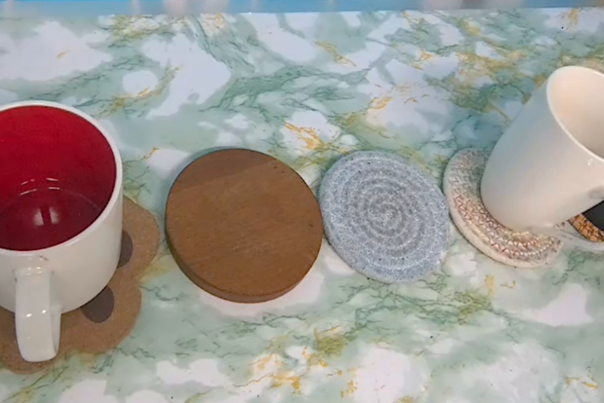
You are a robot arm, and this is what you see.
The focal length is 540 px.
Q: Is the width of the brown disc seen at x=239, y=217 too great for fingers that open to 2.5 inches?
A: yes
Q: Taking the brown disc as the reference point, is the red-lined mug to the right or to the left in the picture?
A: left
